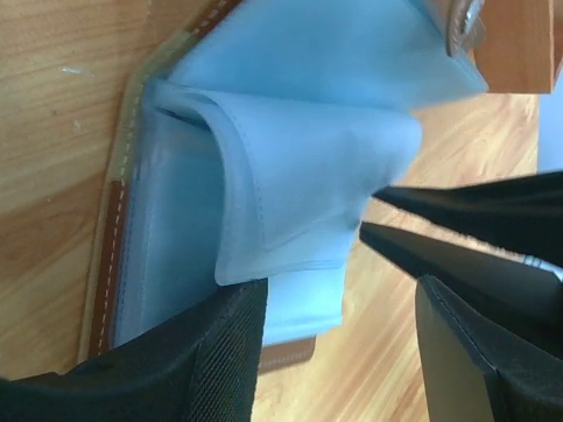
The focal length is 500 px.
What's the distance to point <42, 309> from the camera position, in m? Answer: 0.120 m
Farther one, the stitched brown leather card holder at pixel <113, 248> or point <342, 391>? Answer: point <342, 391>
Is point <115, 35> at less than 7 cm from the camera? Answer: no
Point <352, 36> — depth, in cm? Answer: 12.9 cm
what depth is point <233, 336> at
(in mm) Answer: 104 mm
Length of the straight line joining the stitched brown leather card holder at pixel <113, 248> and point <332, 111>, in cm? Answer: 7.1 cm
